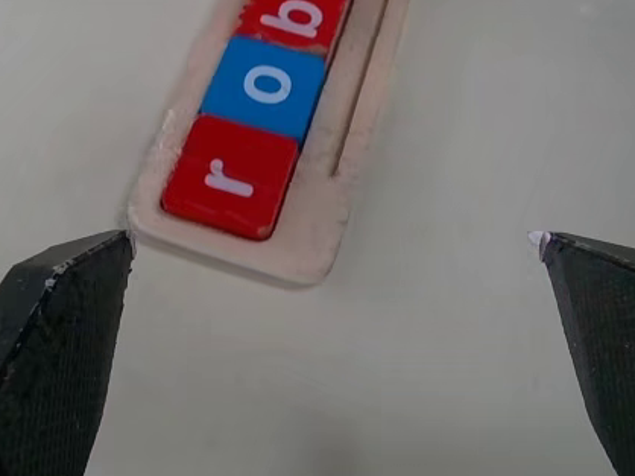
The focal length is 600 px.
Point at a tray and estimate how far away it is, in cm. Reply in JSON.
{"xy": [240, 250], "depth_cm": 16.5}
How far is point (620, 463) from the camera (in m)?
0.08
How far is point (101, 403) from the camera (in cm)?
8.5
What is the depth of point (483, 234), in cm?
17.5
